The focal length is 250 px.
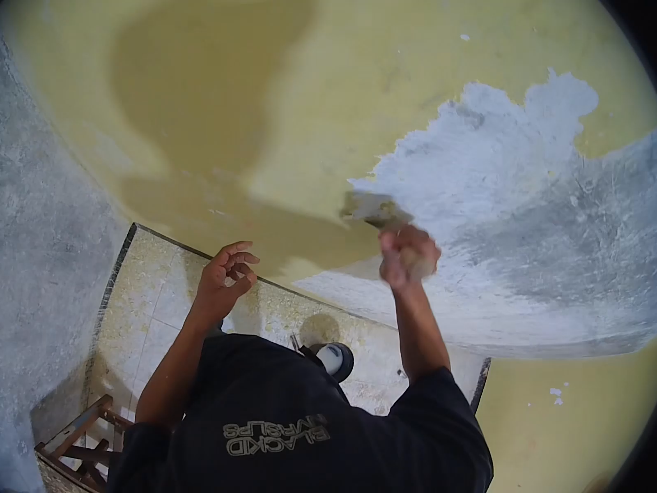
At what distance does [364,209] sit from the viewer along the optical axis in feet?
1.242

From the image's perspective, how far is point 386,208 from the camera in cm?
35.8

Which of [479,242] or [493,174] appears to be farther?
[479,242]

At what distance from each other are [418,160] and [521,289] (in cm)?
43.2

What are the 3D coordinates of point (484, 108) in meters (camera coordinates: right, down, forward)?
(0.137, -0.115, 0.161)

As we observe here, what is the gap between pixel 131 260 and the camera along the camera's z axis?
3.571 feet

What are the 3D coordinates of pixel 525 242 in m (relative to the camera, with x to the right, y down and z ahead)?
(0.305, -0.007, 0.300)

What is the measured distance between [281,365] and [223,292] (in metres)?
0.159

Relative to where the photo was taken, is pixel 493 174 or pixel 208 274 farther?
pixel 208 274

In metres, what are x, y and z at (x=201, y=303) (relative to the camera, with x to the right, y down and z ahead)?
(-0.191, 0.087, 0.340)

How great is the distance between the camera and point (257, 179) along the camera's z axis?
0.385 meters

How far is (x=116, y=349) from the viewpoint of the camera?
3.107 feet

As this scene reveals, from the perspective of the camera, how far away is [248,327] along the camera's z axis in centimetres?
128.8

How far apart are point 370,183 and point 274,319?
120.2 cm

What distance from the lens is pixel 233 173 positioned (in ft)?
1.252

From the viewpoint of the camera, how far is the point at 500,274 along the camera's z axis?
417 mm

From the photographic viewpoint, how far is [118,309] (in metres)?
1.003

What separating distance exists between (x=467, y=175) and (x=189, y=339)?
0.431 m

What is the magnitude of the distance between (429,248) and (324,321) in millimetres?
1270

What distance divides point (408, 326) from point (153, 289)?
51.18 inches
